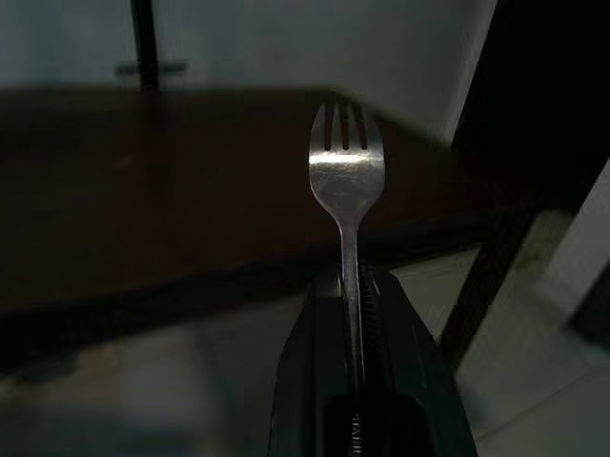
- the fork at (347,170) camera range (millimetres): 120
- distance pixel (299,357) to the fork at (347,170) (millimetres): 64
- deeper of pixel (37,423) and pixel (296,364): pixel (37,423)
